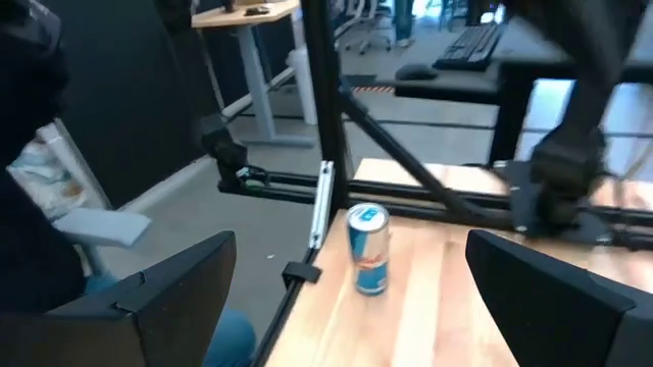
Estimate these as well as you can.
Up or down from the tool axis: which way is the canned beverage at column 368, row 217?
Down
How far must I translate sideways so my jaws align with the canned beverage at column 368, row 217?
Right 1.8 in
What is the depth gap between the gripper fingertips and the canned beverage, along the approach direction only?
Around 11.2 in
